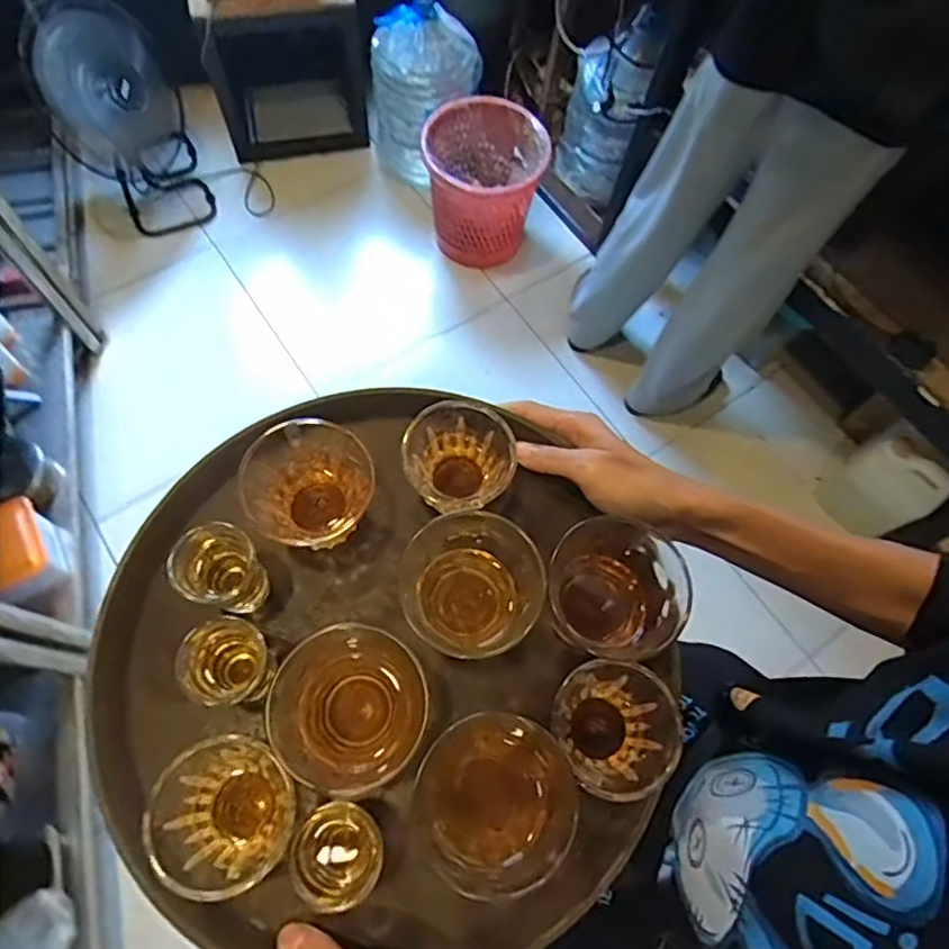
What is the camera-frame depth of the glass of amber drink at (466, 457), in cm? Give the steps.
Edges: (401, 457), (516, 457)
Physical size parallel to the image plane: about 7.4 cm
Size in the image = 516 - 401 = 115 px
Focal length: about 640 px
Depth = focal length * physical size / size in the image = 640 * 7.4 / 115 = 41.2 cm
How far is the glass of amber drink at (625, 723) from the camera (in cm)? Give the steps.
Edges: (615, 661), (615, 803)
Physical size parallel to the image plane: about 8.1 cm
Size in the image = 803 - 661 = 142 px
Depth = focal length * physical size / size in the image = 640 * 8.1 / 142 = 36.5 cm
